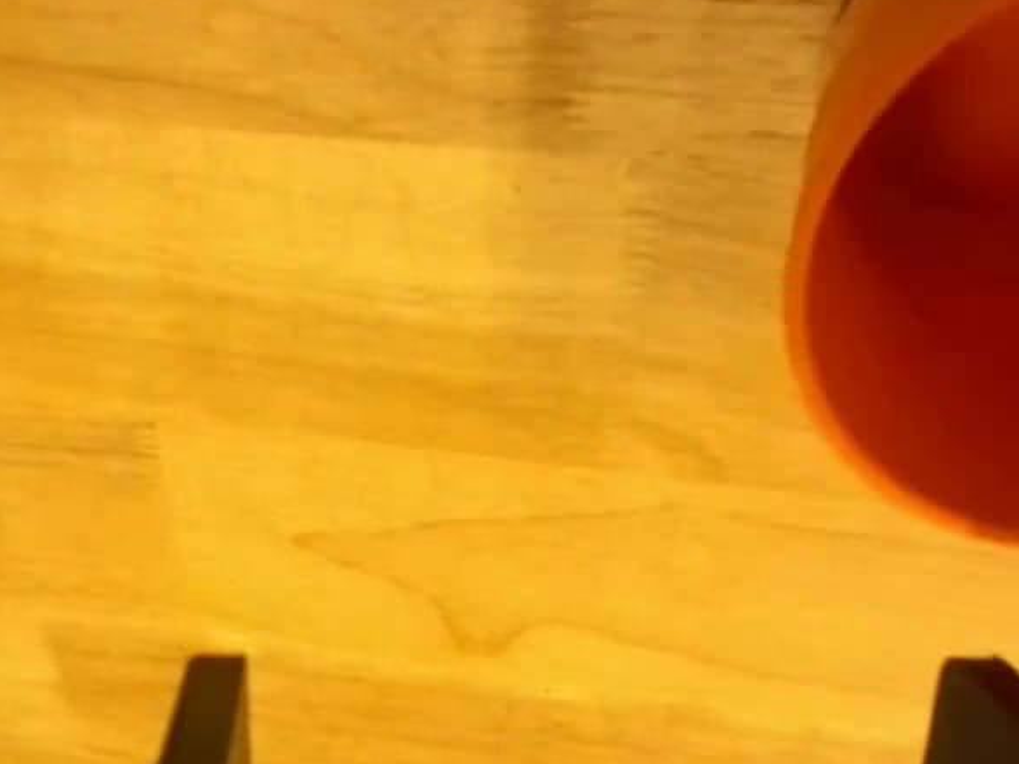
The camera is 0.234 m above the table.
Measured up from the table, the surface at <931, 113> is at 0.000 m.
